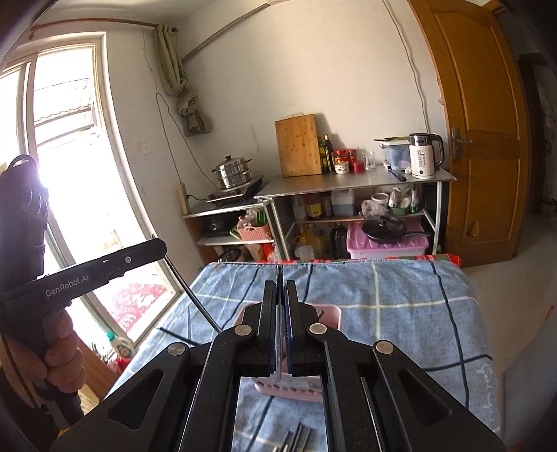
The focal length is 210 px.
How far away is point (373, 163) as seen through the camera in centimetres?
130.9

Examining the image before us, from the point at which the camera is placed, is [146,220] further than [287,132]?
No

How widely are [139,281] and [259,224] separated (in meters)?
1.83

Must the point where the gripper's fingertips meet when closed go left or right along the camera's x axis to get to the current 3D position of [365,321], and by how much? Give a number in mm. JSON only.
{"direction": "right", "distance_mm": 174}

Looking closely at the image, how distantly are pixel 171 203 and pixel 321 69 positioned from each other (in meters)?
1.48

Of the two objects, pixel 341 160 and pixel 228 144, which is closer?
pixel 341 160

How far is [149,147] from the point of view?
124.0 centimetres

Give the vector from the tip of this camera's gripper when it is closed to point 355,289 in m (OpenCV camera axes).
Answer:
(0.181, 0.093, 0.334)

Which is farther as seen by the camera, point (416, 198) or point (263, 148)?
point (263, 148)

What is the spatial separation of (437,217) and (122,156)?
6.556ft

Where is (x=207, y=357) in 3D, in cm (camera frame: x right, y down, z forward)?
(-2.5, 4.4, 6.4)

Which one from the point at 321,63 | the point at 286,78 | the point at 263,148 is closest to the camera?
the point at 321,63

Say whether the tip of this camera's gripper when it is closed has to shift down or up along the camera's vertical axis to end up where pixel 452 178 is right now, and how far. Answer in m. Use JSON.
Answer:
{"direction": "up", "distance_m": 0.331}

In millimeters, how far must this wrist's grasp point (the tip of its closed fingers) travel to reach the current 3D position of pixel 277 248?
1318

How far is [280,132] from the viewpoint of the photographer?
1.47 meters

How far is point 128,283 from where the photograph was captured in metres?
2.19

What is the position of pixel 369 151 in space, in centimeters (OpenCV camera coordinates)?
(65.4, -58.5, 134.7)

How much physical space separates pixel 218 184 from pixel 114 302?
1.83 m

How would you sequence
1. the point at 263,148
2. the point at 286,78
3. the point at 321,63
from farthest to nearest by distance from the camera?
1. the point at 263,148
2. the point at 286,78
3. the point at 321,63

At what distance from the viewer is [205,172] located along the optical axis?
1.76 metres

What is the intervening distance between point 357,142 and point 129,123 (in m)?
1.60

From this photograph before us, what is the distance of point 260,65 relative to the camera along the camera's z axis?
1264 mm

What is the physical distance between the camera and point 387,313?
1.226 feet

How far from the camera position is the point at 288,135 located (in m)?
1.45

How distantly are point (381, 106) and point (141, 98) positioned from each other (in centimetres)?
170.9

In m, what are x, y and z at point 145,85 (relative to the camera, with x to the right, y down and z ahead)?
(-0.983, -1.113, 1.083)

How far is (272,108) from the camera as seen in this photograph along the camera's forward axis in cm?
142.8
